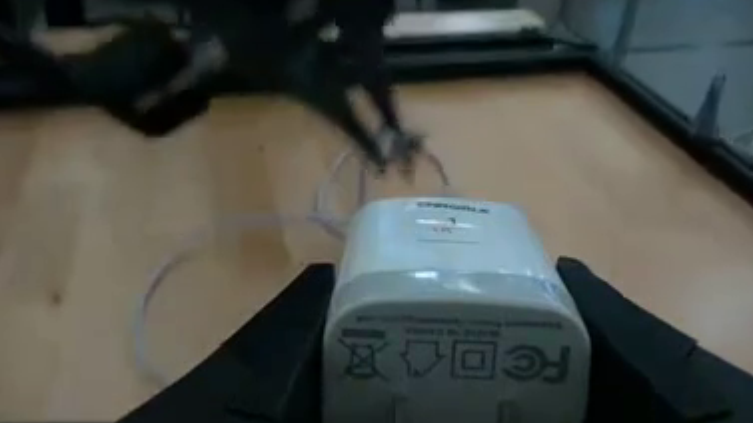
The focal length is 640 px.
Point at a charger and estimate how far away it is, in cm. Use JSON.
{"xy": [452, 316], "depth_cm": 7.4}
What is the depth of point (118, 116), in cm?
26.9
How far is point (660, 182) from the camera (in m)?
0.50
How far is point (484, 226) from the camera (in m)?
0.09
